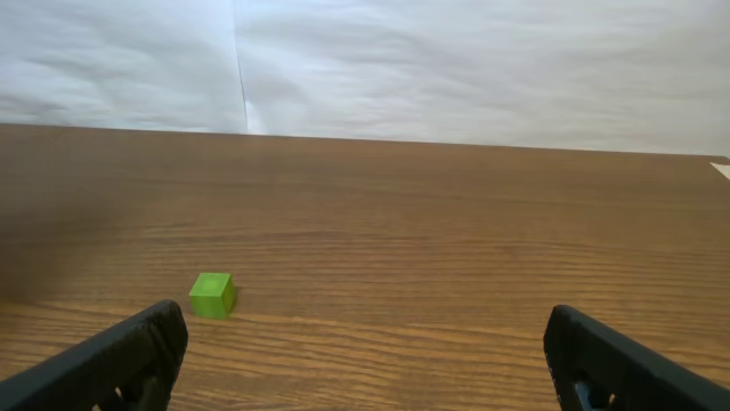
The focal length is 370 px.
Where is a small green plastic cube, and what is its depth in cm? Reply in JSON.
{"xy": [213, 291], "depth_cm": 30.0}
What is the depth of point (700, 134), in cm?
60.5
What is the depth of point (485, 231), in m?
0.425
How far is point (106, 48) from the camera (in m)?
0.588
